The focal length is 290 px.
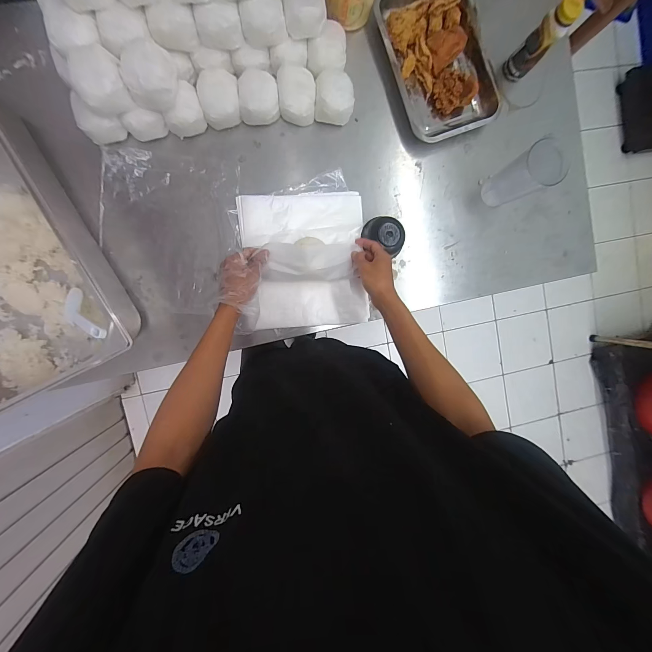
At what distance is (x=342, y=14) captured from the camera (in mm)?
555

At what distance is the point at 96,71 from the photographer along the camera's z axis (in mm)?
456

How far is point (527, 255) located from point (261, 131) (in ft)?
2.114

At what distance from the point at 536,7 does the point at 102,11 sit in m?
0.883

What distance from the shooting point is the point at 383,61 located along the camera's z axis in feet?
1.977

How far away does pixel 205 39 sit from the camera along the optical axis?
506 millimetres

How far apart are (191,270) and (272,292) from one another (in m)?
0.168

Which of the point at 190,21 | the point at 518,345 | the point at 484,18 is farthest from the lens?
the point at 518,345

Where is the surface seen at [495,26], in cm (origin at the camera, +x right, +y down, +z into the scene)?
(40.5, -71.7, 68.8)

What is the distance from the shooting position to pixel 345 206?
61.5 centimetres

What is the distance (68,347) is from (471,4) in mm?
1059

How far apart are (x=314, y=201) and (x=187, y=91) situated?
290mm

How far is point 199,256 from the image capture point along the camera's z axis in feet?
1.950

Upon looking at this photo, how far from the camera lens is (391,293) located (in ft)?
1.683

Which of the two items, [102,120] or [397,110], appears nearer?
[102,120]

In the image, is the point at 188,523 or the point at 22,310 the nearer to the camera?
the point at 188,523

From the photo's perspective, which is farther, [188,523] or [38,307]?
[38,307]

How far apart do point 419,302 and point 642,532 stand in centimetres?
208.6

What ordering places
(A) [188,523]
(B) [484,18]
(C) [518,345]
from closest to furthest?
(A) [188,523] < (B) [484,18] < (C) [518,345]

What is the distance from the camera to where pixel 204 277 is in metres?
0.603

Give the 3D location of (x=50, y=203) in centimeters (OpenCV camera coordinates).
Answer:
(-42.6, -19.1, 45.9)

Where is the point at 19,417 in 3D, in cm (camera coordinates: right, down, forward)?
(-83.2, 24.6, 81.9)

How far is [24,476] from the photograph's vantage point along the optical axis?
86.9 centimetres
